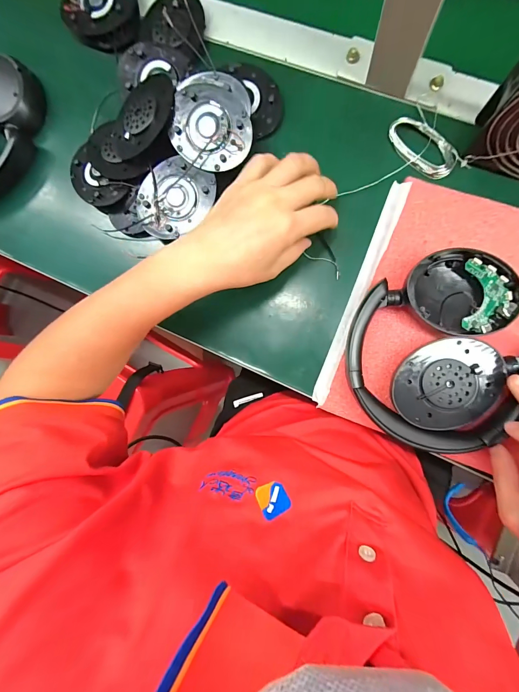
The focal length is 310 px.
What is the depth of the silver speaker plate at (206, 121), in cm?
29.7
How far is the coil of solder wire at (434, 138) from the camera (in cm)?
29.1
